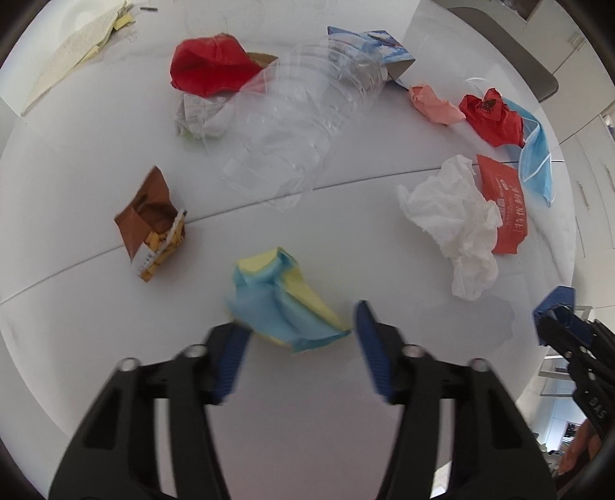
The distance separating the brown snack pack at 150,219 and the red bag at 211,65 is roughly 0.123 meters.
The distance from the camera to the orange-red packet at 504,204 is 0.133 meters.
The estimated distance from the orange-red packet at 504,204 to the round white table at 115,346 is 0.302 meters.
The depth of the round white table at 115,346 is 0.112 meters.
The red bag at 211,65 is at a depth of 0.127 meters.
